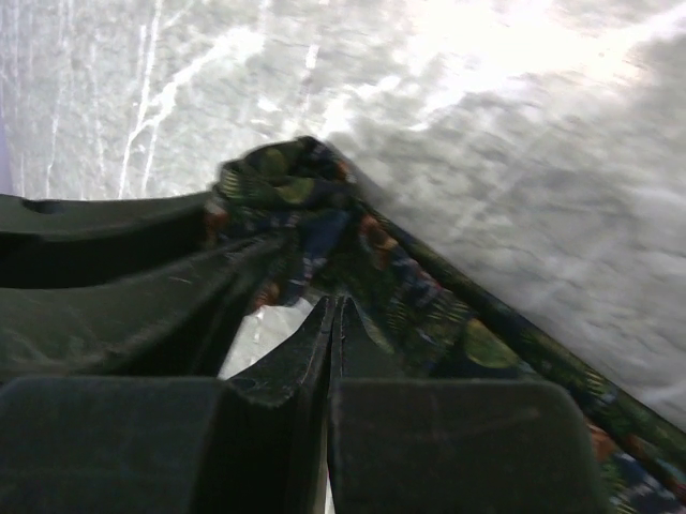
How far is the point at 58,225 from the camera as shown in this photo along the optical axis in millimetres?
100

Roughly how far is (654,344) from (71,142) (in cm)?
44.5

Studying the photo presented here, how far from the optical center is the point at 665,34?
0.10 meters

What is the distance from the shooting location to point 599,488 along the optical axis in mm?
29

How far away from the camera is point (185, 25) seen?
0.23 meters

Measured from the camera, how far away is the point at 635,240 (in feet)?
0.38

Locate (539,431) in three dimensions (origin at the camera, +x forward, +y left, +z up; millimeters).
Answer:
(31, -14, -13)

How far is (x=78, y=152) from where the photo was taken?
370 millimetres

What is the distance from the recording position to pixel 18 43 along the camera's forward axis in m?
0.41

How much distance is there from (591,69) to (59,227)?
14.2 centimetres

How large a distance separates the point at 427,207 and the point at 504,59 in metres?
0.05

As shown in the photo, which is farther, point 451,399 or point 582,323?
point 582,323

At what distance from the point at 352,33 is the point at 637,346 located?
0.14 m

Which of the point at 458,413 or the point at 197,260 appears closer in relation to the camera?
the point at 458,413

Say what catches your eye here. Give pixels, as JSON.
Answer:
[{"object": "tie", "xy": [291, 186]}]

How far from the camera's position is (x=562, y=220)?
0.13 metres

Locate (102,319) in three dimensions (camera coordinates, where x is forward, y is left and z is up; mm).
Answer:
(85, 51, -13)

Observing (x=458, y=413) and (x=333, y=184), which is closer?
(x=458, y=413)
